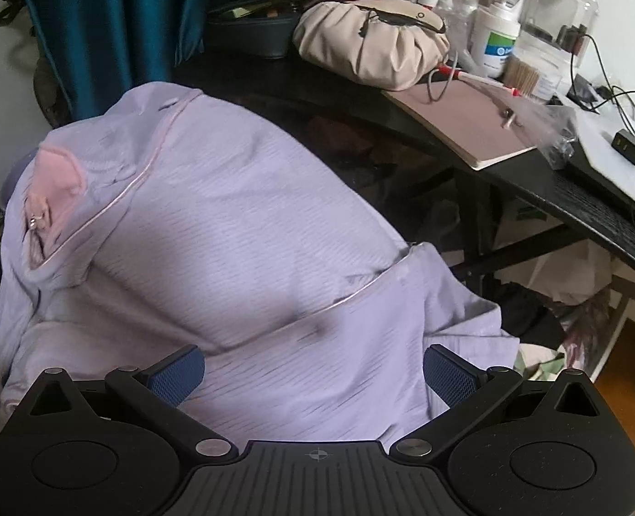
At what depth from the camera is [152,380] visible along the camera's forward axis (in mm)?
89

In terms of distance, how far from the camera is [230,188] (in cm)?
26.4

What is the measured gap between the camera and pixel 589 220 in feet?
1.13

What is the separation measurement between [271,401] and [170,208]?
0.15 meters

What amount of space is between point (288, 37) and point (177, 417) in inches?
22.15

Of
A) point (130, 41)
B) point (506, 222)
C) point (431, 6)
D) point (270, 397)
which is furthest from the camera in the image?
point (506, 222)

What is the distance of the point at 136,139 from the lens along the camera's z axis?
26.6 centimetres

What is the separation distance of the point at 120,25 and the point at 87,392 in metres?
0.50

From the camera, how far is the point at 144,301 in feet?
0.68

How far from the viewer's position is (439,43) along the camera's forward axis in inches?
16.73

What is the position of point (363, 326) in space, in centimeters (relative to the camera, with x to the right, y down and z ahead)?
(3.5, 5.1, 25.7)

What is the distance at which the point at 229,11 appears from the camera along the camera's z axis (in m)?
0.43

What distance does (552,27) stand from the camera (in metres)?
0.48

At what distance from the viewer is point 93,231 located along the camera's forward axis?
20.0 centimetres

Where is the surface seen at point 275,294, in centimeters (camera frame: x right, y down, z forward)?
(-2.9, 2.5, 23.7)

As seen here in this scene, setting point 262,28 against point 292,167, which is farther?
point 262,28

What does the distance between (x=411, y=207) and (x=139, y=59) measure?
740mm

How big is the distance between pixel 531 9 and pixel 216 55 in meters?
0.64

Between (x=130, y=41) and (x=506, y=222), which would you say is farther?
(x=506, y=222)

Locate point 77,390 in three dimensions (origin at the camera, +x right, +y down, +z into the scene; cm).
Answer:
(-6.1, 3.3, 6.8)

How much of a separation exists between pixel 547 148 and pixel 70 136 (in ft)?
1.83

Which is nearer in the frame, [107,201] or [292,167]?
[107,201]

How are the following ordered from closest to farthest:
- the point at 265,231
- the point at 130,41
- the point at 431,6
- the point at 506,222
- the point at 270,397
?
the point at 270,397, the point at 265,231, the point at 130,41, the point at 431,6, the point at 506,222
